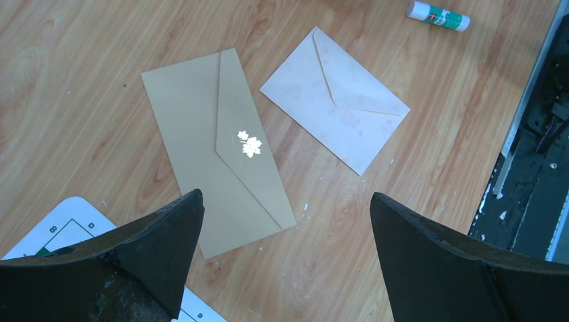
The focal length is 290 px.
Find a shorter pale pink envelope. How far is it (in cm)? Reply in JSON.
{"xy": [335, 100], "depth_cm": 35.9}
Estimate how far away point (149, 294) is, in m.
0.090
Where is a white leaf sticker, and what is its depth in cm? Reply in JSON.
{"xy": [249, 143], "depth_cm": 33.7}
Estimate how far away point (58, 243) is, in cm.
29.5
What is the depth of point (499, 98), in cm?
40.4
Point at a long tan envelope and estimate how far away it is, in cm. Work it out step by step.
Pixel: (218, 144)
Endpoints: (187, 61), (250, 242)
Size in the image = √((250 - 187)² + (242 - 61)²) = 192 px
Physical size ≈ 21.9 cm
Depth = focal length · physical size / size in the image = 290 · 21.9 / 192 = 33.1 cm
